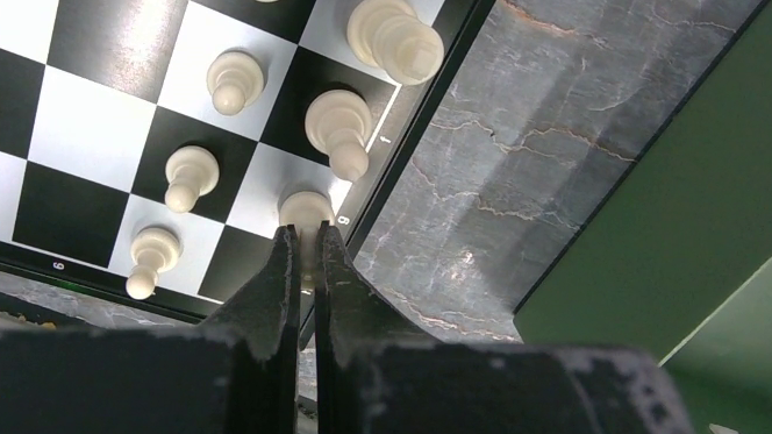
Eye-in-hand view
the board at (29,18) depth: 13.3 centimetres
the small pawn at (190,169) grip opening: 1.5 centimetres
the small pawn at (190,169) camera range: 14.8 centimetres
